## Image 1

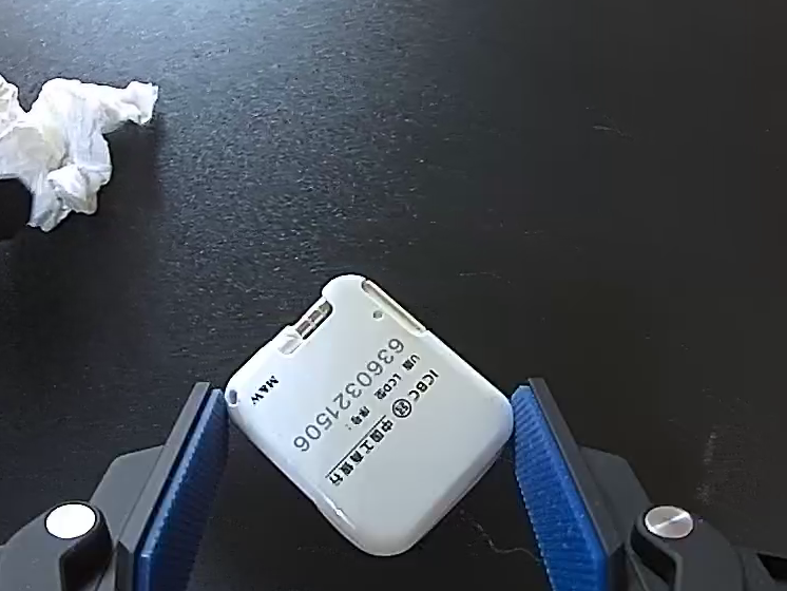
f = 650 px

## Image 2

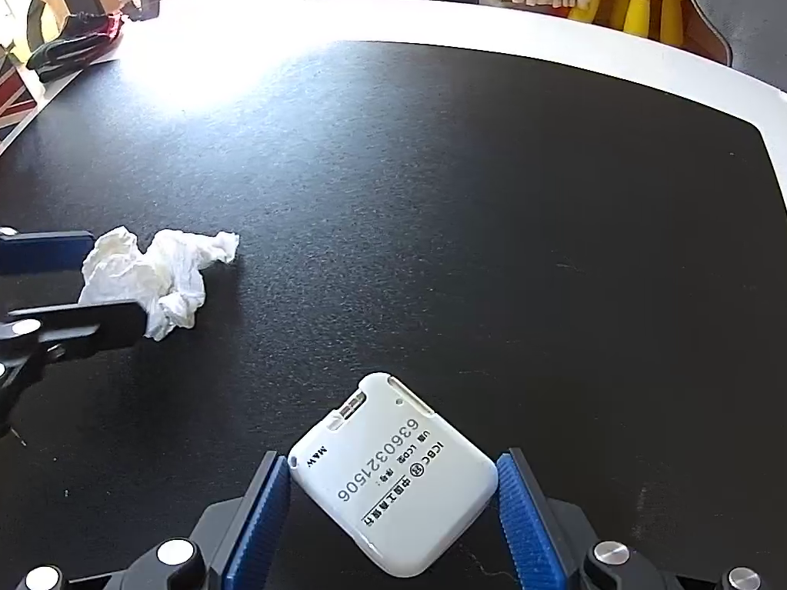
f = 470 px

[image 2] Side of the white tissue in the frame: left.
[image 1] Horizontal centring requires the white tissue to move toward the right.
